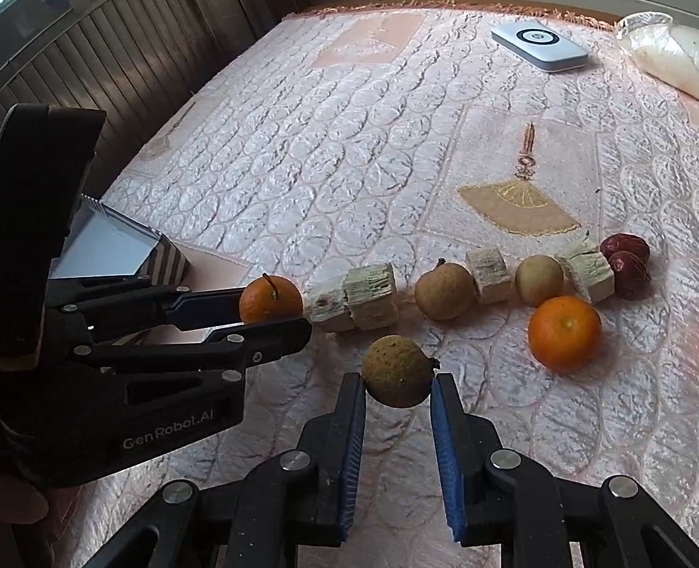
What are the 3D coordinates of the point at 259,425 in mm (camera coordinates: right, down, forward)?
(-47, 72, 187)

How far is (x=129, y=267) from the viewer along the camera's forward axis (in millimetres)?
284

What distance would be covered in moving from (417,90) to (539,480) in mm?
315

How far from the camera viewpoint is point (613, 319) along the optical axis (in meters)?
0.159

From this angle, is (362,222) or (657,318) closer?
(657,318)

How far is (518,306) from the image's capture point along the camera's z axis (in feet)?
0.589

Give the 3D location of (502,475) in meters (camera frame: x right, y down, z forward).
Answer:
(0.030, 0.039, 0.066)

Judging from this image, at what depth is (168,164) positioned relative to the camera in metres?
0.358

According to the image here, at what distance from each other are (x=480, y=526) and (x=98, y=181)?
608 mm

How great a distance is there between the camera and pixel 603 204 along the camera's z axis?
194mm

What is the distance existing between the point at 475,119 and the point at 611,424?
0.228 m

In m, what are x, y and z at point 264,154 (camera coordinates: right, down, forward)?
(-0.073, -0.107, 0.306)

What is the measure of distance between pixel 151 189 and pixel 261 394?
0.258 meters

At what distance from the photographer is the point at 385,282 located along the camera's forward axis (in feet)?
0.580

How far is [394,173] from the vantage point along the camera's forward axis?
25.2 centimetres

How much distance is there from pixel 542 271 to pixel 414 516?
0.125 meters

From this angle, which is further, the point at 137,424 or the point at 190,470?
the point at 190,470

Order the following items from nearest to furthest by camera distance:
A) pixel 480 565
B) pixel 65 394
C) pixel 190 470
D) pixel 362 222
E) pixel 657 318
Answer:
pixel 65 394, pixel 480 565, pixel 657 318, pixel 190 470, pixel 362 222

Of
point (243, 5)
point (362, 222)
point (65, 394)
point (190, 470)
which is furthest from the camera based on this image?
point (243, 5)

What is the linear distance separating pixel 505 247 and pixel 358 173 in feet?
0.379

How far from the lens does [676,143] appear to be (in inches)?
7.84

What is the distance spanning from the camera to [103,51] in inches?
15.82

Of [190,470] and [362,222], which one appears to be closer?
[190,470]
